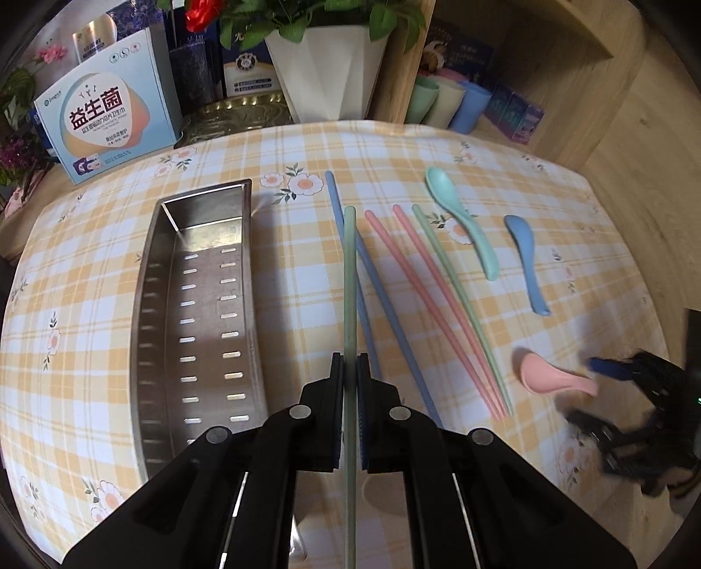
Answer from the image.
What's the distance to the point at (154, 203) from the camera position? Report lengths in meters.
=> 0.247 m
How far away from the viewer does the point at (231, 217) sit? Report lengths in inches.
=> 9.4 in
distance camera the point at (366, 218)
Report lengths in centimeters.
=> 26.2 cm
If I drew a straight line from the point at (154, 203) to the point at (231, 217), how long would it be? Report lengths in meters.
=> 0.121 m
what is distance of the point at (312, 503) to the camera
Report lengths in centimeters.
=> 14.1 cm
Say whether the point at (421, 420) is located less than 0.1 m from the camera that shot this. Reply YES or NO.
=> YES
